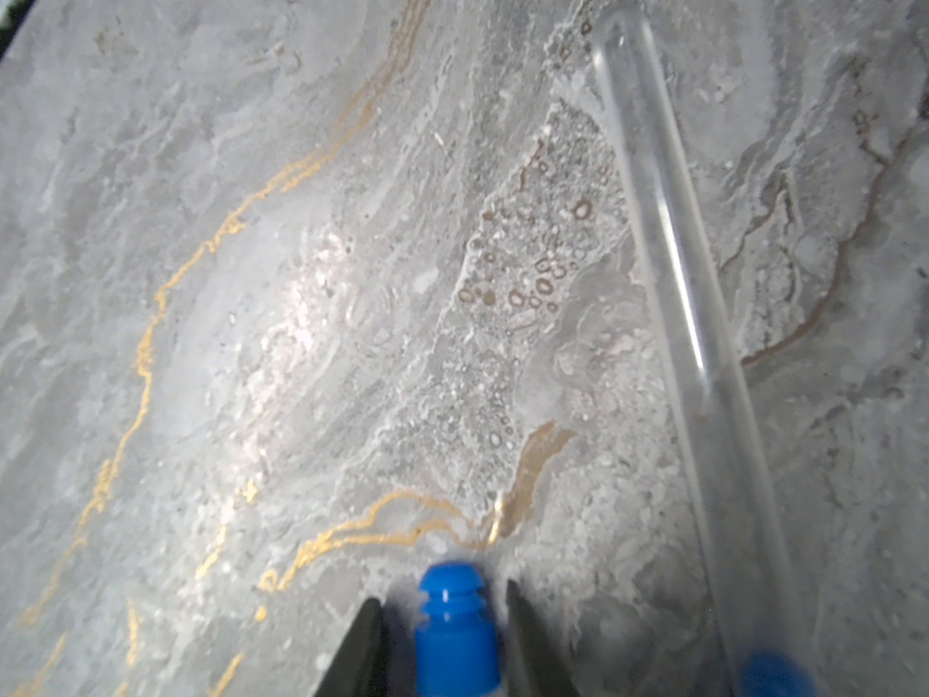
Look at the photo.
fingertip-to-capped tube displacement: Right: 5 cm, then up: 5 cm, then forward: 4 cm.
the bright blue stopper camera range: 9 cm.
